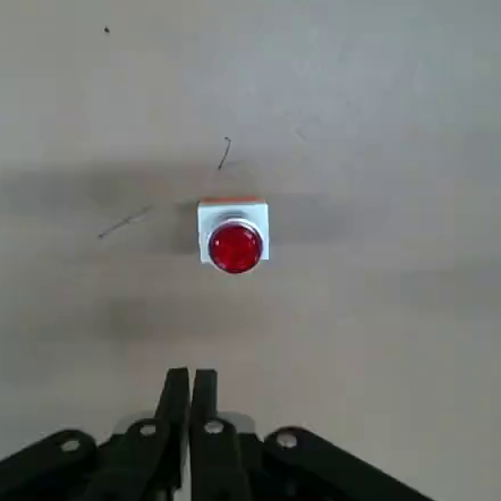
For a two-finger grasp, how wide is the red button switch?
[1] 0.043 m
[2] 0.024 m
2
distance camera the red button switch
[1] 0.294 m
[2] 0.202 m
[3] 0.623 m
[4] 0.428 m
2
